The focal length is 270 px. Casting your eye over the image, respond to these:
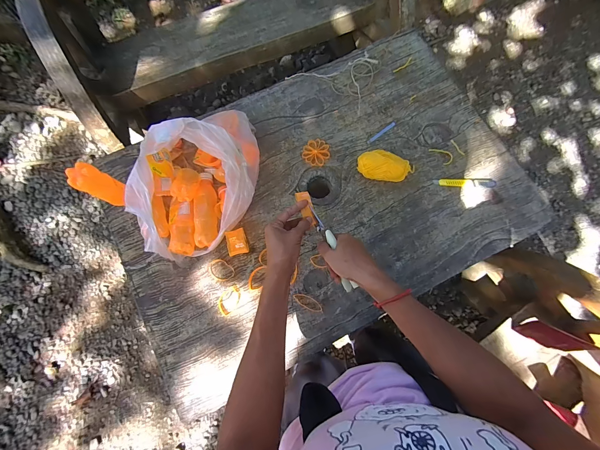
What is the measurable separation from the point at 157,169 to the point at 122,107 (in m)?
0.710

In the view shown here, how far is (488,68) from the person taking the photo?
1540mm

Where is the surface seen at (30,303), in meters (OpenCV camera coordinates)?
(-1.247, 0.363, 1.260)

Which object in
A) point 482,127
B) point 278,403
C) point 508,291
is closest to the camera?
point 278,403

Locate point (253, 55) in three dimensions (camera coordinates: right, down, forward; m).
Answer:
(-0.177, -0.643, 1.029)

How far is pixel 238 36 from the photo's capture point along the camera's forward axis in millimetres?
1043

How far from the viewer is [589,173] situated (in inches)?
56.79

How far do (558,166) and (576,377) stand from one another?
1.124 meters

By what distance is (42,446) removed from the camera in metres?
1.123

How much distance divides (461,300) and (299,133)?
1.147 meters

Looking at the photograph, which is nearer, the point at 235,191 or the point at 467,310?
the point at 235,191

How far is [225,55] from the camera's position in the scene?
1018mm

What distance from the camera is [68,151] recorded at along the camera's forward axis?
1.441 m

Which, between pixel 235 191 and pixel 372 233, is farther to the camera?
pixel 372 233

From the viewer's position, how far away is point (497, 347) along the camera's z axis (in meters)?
0.876

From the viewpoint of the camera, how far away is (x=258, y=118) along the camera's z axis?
679 mm

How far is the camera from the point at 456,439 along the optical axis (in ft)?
0.690

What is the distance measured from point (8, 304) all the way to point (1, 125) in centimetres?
94.2

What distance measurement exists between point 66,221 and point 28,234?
0.581 ft

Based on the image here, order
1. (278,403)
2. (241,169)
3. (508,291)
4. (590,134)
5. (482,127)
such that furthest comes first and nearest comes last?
(590,134)
(508,291)
(482,127)
(241,169)
(278,403)

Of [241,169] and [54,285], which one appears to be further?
[54,285]

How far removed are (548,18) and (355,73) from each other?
177.4 centimetres

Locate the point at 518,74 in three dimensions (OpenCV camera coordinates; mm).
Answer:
(1222, -840, 1522)
